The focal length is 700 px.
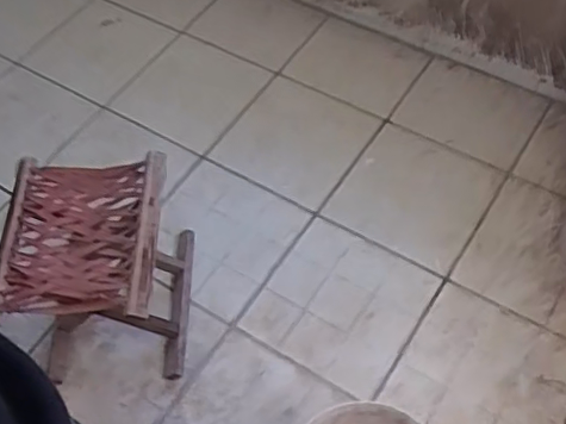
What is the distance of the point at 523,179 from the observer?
153.5 cm

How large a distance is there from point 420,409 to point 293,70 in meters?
0.90

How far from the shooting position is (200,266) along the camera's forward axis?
148.2 cm

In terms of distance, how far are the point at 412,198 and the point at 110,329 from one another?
0.70 meters

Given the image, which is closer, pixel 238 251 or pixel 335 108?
pixel 238 251

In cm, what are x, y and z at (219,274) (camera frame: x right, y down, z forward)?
(-13.4, 13.3, 147.5)

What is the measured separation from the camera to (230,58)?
1.88 meters

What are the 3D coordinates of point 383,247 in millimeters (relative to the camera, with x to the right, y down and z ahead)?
(211, 74, 1458)

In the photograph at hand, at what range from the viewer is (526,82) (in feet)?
5.46

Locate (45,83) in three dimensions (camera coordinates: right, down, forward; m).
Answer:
(-0.630, -0.341, 1.864)

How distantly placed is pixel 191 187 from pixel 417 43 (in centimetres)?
69.4

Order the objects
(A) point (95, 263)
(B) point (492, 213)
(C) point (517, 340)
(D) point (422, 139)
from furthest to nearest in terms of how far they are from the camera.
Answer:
(D) point (422, 139) > (B) point (492, 213) > (C) point (517, 340) > (A) point (95, 263)

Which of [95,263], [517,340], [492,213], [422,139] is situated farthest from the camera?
[422,139]

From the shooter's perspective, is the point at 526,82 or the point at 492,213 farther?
the point at 526,82

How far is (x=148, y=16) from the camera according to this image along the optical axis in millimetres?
1974

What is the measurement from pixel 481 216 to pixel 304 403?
0.56 metres

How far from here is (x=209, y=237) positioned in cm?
153.6

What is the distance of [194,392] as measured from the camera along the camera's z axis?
130.9 centimetres

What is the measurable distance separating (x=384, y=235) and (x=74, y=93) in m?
0.90

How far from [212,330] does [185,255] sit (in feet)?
0.62

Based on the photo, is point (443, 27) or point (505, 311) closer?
point (505, 311)

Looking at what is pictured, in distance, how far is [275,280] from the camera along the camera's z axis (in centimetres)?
143.8

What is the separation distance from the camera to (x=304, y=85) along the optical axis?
70.06 inches
